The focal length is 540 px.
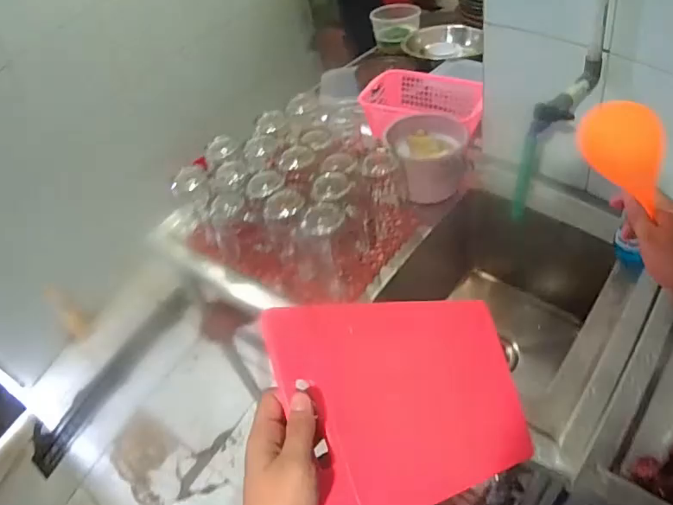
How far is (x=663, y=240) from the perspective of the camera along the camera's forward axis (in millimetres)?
389

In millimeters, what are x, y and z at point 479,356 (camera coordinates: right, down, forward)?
(160, 116, 578)

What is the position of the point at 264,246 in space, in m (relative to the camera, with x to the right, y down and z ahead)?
(-0.136, -0.014, 1.012)

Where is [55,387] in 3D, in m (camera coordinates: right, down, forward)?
(-1.273, 0.521, 2.090)

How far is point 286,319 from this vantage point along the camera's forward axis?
0.446m

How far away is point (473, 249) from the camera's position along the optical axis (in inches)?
49.44

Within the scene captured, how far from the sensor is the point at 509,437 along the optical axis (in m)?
0.557

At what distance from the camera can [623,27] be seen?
0.757 metres

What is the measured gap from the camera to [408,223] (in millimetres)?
1079

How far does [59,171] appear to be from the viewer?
1.931 metres

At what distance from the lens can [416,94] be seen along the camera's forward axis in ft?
4.375

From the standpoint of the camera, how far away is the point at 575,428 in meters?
0.703
